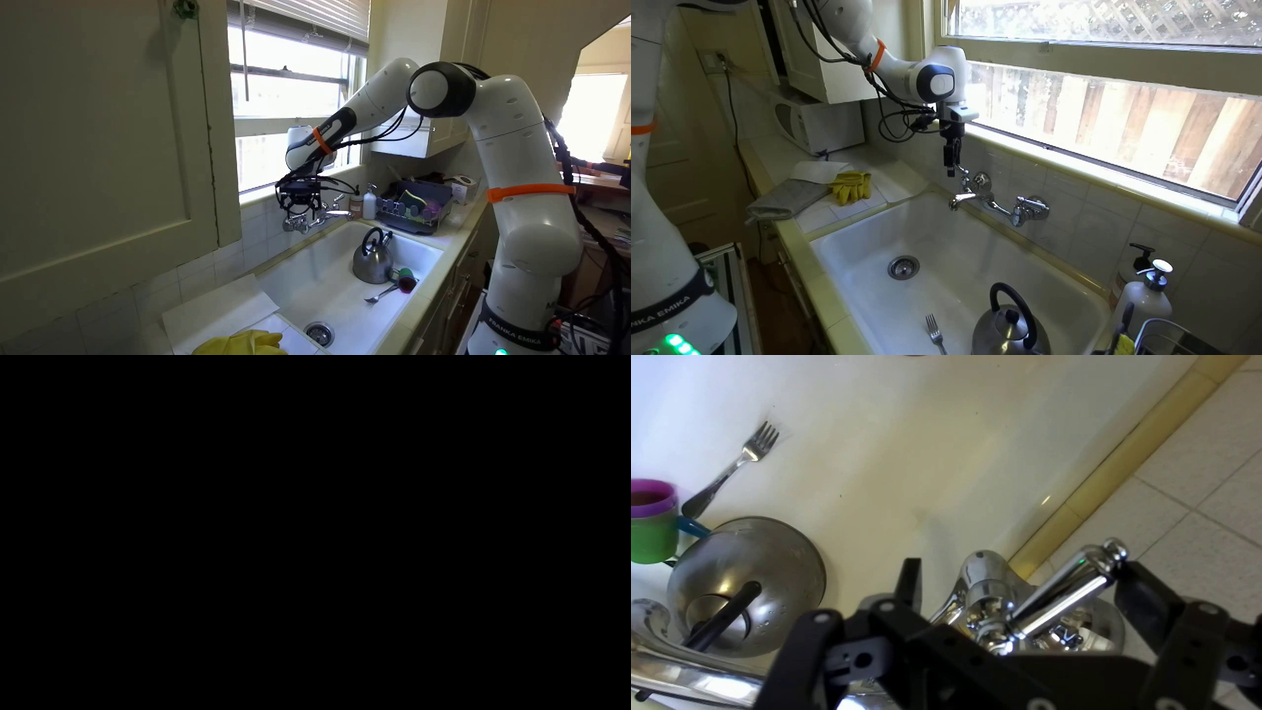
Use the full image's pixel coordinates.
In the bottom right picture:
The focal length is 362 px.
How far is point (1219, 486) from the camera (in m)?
0.240
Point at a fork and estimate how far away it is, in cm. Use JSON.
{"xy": [752, 452], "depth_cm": 49.1}
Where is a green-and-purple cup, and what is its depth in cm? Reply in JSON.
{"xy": [653, 535], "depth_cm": 49.5}
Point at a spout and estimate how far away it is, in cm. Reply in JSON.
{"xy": [690, 670], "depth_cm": 16.9}
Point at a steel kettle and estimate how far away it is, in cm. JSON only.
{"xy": [774, 576], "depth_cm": 47.4}
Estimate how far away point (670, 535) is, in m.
0.515
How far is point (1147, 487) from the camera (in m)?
0.300
